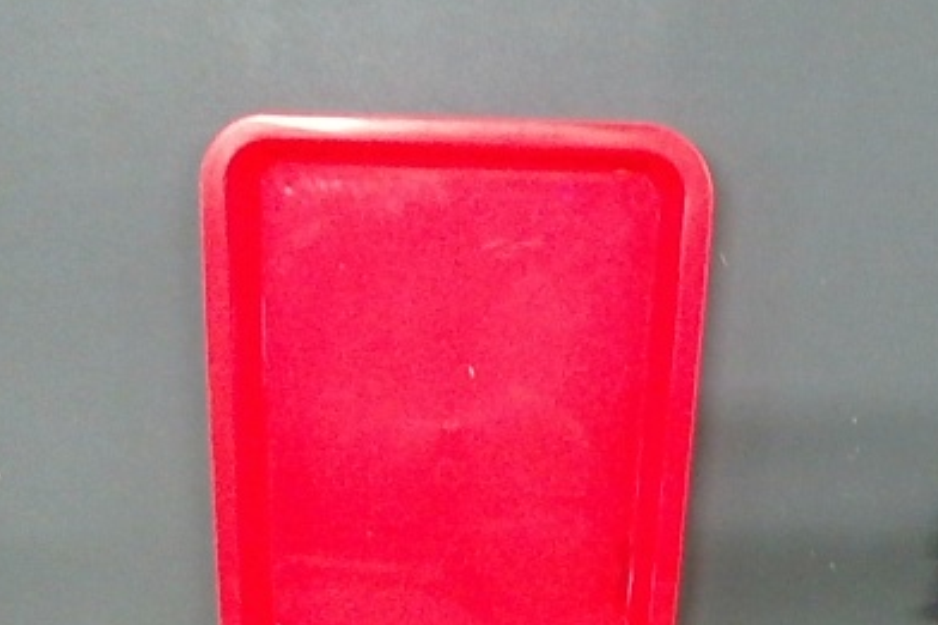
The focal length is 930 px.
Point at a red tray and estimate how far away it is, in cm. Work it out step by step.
Pixel: (455, 305)
Opposite edges: (211, 407), (691, 423)
Apparent size = sqrt((691 - 211)^2 + (423 - 407)^2) = 480 px
Physical size ≈ 26.5 cm
Depth = focal length * physical size / apparent size = 930 * 26.5 / 480 = 51.3 cm
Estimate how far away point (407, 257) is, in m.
0.513
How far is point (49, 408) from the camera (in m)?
0.558
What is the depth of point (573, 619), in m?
0.558
